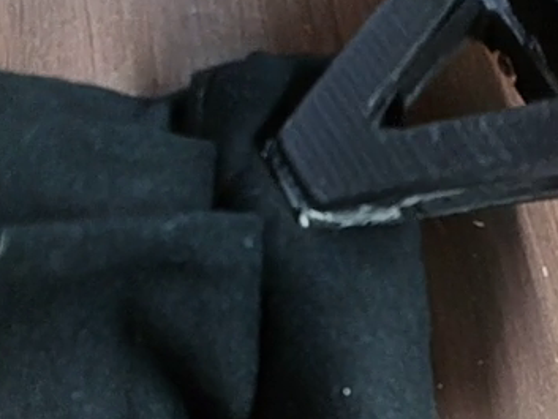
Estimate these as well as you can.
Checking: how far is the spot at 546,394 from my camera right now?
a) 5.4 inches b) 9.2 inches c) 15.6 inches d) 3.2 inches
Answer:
a
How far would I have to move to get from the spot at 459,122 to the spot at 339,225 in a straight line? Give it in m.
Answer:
0.024 meters.
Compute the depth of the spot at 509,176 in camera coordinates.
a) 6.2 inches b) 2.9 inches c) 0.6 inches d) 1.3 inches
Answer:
b
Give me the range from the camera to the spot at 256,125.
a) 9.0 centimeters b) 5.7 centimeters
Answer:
a
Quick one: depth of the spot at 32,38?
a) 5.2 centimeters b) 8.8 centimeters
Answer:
b
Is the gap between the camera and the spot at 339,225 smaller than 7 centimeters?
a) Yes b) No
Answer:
b
